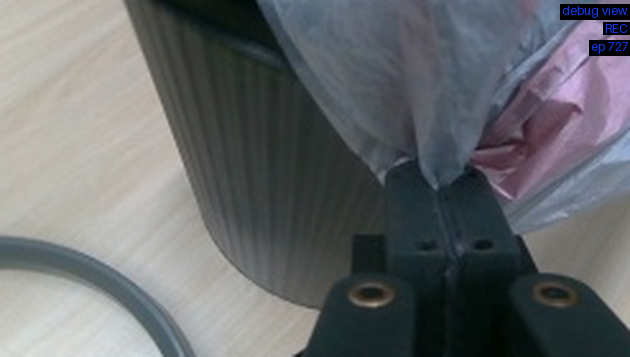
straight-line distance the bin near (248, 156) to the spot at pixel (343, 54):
10.4 centimeters
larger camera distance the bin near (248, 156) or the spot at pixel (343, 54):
the bin near (248, 156)
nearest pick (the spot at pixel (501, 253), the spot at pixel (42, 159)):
the spot at pixel (501, 253)
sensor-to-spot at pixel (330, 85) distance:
10.4 centimeters
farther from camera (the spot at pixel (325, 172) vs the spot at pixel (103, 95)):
the spot at pixel (103, 95)
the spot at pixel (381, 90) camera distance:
9.9 centimeters
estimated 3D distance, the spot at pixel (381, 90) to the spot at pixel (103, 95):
34.6 centimeters
